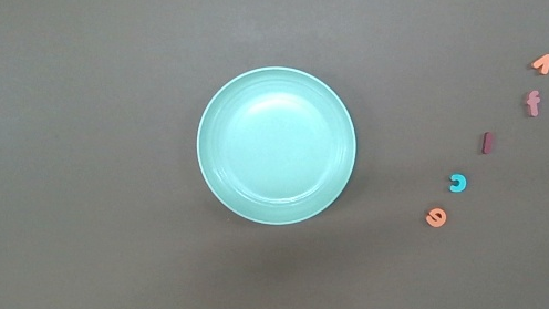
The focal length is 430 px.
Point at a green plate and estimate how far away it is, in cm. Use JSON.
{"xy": [276, 137], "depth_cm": 55.0}
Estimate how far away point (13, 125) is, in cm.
54.1
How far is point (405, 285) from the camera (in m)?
0.595
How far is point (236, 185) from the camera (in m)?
0.553
